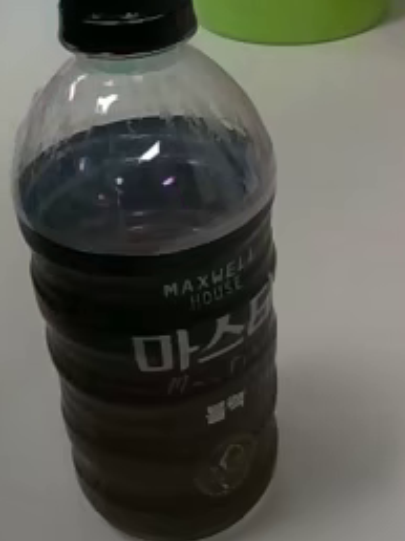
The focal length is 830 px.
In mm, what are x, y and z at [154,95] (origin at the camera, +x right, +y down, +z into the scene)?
(-11, -41, 189)

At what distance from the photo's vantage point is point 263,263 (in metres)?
0.219

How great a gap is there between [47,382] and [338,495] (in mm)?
120

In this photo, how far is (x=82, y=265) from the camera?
0.649ft

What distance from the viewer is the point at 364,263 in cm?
37.4

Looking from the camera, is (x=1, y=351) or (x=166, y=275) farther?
(x=1, y=351)

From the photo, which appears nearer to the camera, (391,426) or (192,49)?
(192,49)

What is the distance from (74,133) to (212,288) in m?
0.051

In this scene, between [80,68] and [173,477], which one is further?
[173,477]

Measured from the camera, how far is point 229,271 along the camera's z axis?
0.675 feet

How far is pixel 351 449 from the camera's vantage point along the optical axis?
29.3cm

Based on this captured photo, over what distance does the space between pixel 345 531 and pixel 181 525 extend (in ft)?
0.174

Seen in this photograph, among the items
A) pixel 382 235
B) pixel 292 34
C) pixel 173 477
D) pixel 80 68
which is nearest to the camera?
pixel 80 68

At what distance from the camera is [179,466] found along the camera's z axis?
0.789 feet

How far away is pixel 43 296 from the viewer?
218 millimetres

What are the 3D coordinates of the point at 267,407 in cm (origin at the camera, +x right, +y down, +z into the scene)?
(2.0, 4.2, 25.5)

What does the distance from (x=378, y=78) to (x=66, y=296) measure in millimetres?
372

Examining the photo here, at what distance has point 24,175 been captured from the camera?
0.654 ft

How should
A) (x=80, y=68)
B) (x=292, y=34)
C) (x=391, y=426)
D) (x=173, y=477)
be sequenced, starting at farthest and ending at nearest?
(x=292, y=34) > (x=391, y=426) > (x=173, y=477) > (x=80, y=68)

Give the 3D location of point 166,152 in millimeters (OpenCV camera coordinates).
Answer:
(-8, -28, 190)

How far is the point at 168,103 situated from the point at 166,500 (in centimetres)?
12.3

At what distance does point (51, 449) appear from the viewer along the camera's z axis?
0.986 feet
